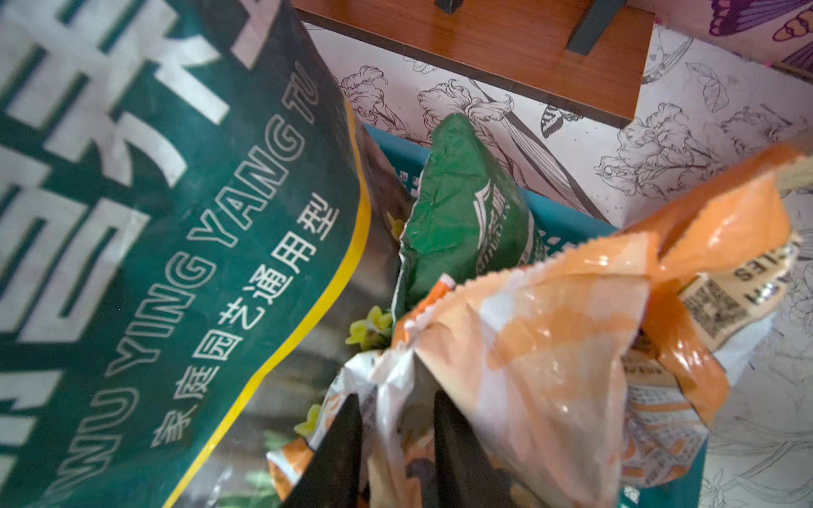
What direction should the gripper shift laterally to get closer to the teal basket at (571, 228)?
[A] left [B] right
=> [B] right
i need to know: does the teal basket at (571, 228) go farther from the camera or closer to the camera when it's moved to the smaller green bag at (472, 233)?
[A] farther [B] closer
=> [B] closer
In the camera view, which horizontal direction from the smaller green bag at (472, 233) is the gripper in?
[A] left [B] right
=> [A] left
